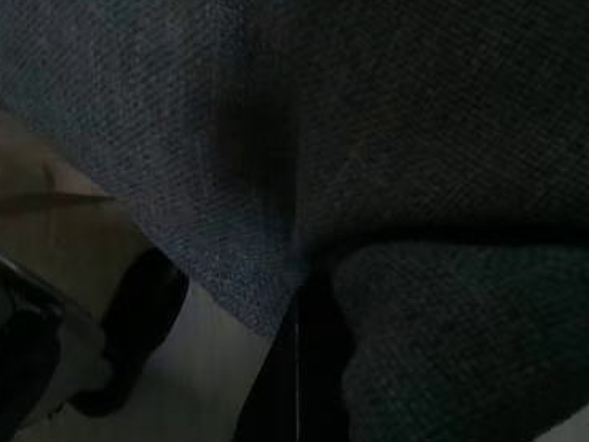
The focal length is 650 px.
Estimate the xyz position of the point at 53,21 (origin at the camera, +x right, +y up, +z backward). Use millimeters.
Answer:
(-32, 26, -84)

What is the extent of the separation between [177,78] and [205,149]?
1.0 centimetres

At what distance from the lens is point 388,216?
66 mm

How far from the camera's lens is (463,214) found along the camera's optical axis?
63mm

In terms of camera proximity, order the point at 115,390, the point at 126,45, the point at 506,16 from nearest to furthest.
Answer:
the point at 506,16
the point at 126,45
the point at 115,390

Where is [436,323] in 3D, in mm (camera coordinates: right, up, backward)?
(13, -9, -58)

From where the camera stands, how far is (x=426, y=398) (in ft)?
0.188

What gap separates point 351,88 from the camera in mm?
65

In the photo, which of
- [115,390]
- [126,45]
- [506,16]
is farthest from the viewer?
[115,390]

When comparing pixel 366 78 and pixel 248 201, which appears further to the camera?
pixel 248 201

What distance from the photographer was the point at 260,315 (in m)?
0.103

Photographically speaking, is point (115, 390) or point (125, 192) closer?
point (125, 192)

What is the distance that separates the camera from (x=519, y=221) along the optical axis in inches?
2.42

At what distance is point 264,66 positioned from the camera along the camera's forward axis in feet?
0.237

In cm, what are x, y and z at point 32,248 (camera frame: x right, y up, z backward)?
(-26.1, -2.6, -64.6)

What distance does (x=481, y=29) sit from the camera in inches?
2.29

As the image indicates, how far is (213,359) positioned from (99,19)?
0.593 metres

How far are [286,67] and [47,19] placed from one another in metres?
0.037

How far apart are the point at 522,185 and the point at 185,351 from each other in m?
0.620

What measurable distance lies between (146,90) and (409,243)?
39 millimetres

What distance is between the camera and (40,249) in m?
0.640

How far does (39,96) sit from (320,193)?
0.159 ft

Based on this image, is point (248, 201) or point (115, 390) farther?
point (115, 390)
